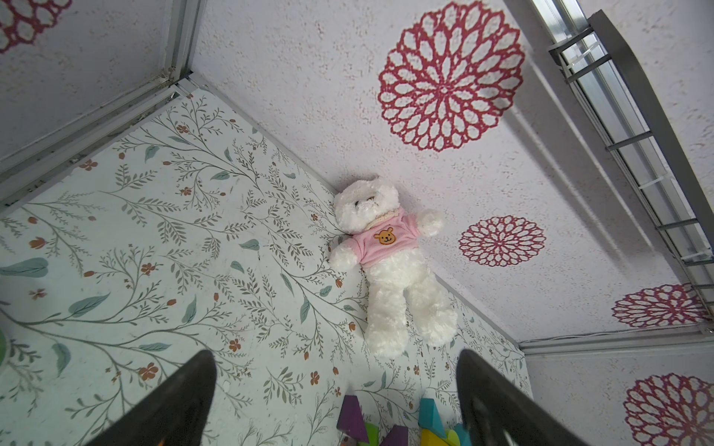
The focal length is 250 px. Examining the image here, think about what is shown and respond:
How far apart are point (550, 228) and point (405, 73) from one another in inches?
16.66

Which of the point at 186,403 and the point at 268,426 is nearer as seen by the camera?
the point at 186,403

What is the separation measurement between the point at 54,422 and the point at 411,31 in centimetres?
56.1

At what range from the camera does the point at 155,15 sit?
37.2cm

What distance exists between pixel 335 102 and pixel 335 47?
8.1 centimetres

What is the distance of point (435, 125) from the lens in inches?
17.16

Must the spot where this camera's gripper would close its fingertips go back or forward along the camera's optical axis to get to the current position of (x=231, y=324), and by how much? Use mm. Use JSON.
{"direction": "forward", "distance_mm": 230}

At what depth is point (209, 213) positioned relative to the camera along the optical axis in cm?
36.7

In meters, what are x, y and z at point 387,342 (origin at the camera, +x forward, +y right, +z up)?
(0.378, 0.071, -0.174)

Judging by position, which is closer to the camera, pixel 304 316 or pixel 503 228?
pixel 304 316

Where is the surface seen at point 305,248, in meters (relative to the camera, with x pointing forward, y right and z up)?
(0.440, -0.062, -0.045)

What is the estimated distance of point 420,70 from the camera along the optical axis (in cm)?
38.5

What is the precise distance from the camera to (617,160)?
331 mm

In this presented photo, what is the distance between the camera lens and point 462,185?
50.0 cm

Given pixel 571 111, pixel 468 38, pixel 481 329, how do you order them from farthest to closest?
pixel 481 329 → pixel 571 111 → pixel 468 38

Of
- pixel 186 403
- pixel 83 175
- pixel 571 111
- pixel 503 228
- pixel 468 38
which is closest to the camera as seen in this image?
pixel 186 403

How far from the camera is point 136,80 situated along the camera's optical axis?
41.5 centimetres

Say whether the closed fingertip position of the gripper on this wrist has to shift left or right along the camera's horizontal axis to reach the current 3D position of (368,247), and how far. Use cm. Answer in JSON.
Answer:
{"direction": "right", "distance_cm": 5.2}

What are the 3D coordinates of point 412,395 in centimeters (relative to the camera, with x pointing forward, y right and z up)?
(44.8, 13.1, -29.4)

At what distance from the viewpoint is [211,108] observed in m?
0.444

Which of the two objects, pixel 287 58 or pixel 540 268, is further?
pixel 540 268

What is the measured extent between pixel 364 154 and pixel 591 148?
37.1 centimetres

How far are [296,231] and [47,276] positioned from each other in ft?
0.961

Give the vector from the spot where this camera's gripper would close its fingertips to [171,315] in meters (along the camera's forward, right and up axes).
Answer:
(0.197, -0.197, -0.053)

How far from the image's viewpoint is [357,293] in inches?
18.55

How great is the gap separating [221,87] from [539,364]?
3.657ft

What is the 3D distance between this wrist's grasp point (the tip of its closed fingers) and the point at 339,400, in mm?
337
